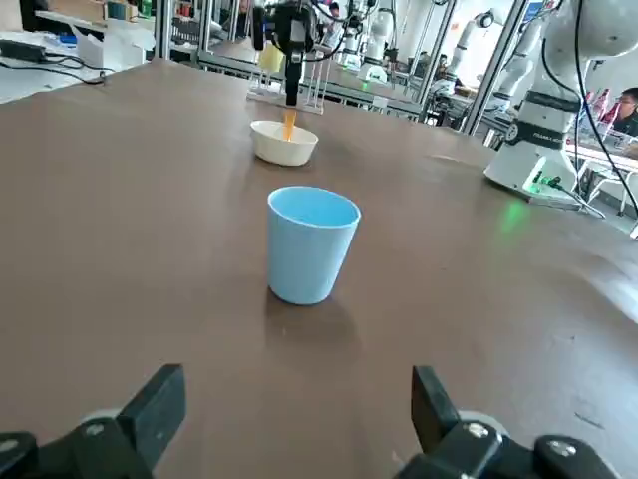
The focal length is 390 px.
the light-blue cup located at x=304, y=263 real width	6.5 cm
the light-blue cup located at x=304, y=263 end-to-end length	10.2 cm
